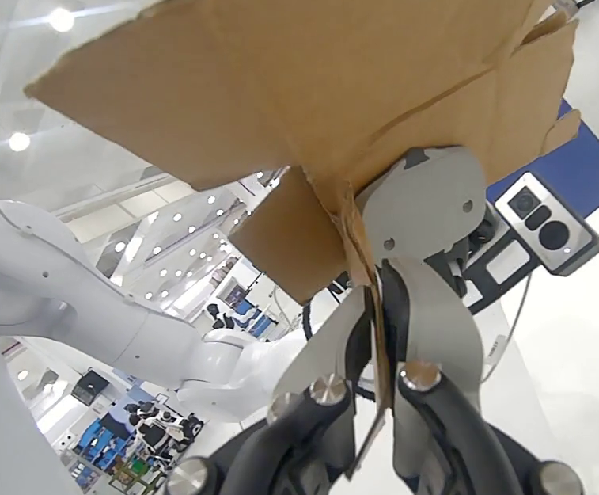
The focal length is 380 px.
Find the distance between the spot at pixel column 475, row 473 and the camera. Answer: 59 mm.
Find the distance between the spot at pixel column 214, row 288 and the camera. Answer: 5835 mm.
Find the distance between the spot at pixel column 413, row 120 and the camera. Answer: 130 mm.
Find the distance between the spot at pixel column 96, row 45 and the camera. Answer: 82 mm.
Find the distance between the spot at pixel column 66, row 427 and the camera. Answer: 5309 mm.
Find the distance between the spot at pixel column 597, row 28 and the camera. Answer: 3726 mm.
